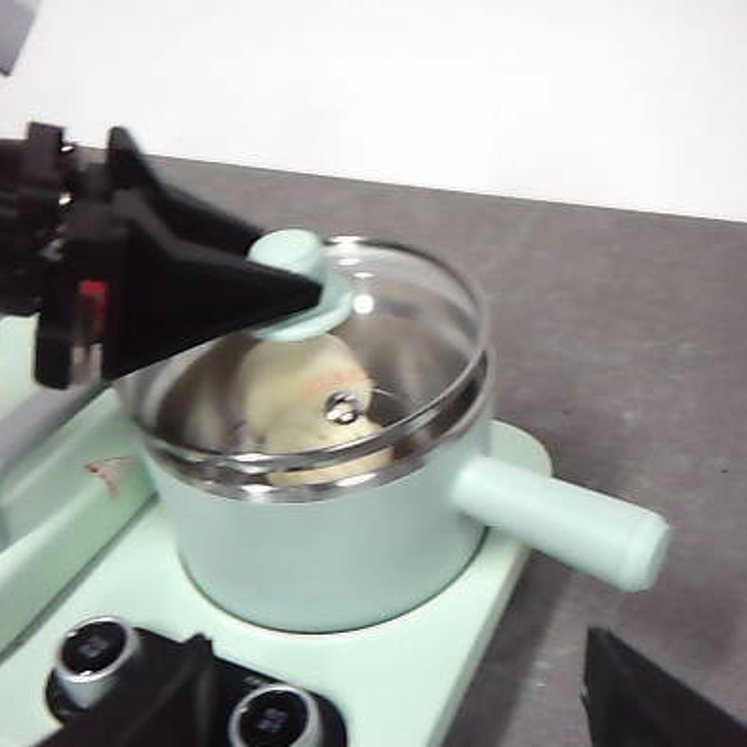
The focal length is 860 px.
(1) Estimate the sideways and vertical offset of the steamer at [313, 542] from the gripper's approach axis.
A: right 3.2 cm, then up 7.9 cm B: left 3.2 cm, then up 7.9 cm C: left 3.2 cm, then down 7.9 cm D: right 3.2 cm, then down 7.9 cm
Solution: C
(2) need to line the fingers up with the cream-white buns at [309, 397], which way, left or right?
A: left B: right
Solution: A
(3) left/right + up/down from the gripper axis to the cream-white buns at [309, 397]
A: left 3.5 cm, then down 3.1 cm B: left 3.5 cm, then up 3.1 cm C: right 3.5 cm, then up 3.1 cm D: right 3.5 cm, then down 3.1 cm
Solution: A
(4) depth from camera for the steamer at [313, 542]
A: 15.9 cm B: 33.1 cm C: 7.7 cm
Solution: B
